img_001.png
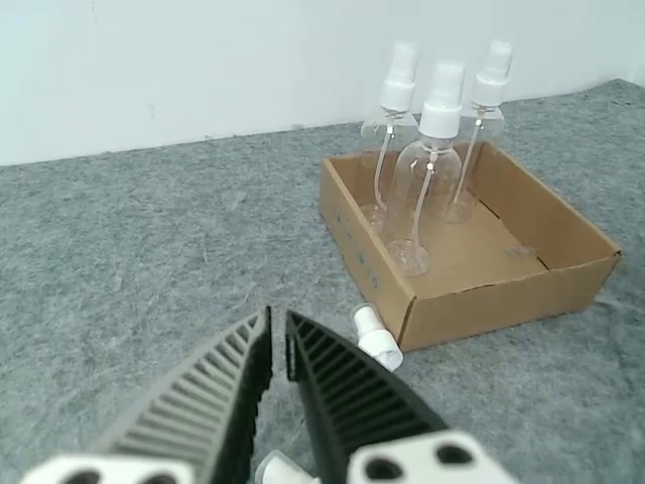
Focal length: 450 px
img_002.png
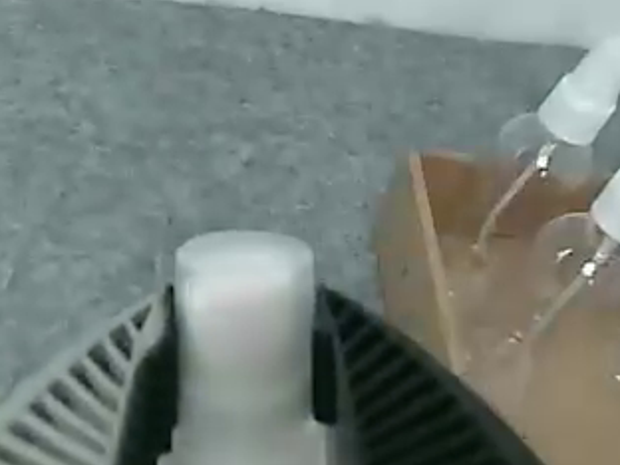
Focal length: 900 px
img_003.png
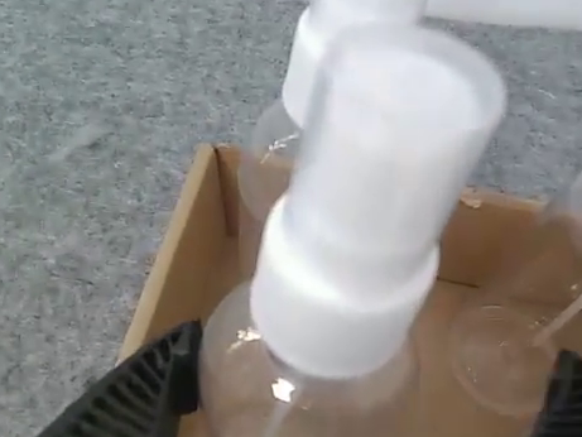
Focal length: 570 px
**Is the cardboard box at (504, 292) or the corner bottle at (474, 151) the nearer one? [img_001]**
When the cardboard box at (504, 292) and the corner bottle at (474, 151) are compared by distance to the camera, the closer is the cardboard box.

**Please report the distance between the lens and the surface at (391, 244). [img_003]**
In camera coordinates, the surface at (391, 244) has a depth of 7.8 cm.

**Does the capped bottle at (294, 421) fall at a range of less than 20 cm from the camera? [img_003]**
yep

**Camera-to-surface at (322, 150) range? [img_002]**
The estimated depth of the surface at (322, 150) from the camera is 48.2 cm.

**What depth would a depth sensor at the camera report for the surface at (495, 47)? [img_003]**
The range from the camera to the surface at (495, 47) is 32.5 cm.

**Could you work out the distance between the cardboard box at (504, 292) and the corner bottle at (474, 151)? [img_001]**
The distance of the cardboard box at (504, 292) from the corner bottle at (474, 151) is about 16.9 cm.

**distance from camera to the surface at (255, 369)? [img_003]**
The surface at (255, 369) sits 10.2 cm from the camera.

